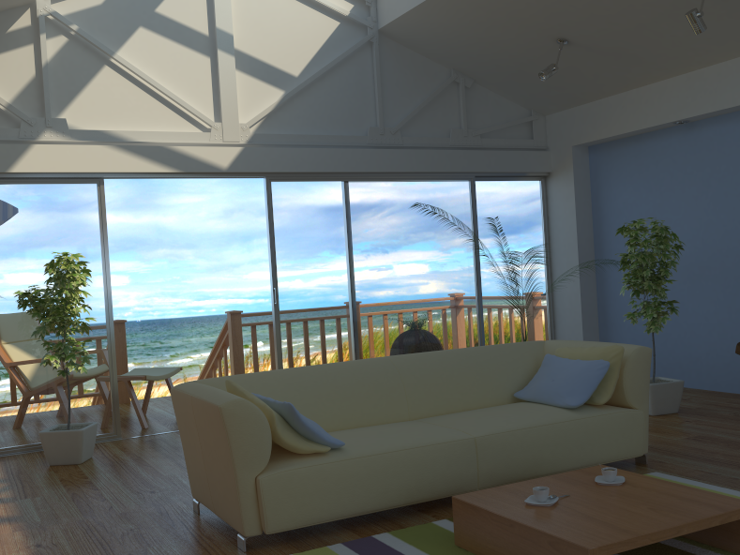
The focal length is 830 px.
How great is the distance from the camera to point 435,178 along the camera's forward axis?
24.8 feet

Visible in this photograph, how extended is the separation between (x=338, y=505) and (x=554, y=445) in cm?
120

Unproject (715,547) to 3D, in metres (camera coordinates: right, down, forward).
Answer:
(1.30, 1.02, 3.14)

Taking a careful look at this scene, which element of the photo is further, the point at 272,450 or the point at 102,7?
the point at 102,7

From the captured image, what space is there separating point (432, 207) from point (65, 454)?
3.78m

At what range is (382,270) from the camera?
728 centimetres

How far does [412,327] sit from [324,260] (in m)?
1.03

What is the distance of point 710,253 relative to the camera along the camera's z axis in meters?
6.74

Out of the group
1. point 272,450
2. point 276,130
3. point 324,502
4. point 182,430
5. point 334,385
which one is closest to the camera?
point 324,502

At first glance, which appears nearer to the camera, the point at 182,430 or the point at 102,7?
the point at 182,430

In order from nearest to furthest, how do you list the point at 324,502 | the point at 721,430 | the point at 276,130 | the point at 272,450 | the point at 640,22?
the point at 324,502 → the point at 272,450 → the point at 721,430 → the point at 640,22 → the point at 276,130

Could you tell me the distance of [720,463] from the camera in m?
4.44

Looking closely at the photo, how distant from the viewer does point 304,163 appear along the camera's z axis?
6888mm

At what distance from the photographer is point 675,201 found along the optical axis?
7021 millimetres

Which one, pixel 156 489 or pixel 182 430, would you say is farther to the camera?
pixel 156 489

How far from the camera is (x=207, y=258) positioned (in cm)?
1316

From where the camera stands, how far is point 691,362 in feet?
22.9

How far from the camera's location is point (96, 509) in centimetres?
427

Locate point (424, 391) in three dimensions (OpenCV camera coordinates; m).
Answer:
(0.30, 0.62, 4.55)

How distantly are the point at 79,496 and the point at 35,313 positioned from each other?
4.70 ft

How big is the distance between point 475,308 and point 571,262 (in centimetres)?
105

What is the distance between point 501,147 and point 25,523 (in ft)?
17.6

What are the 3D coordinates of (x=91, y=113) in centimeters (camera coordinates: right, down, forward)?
(-208, -122, 621)
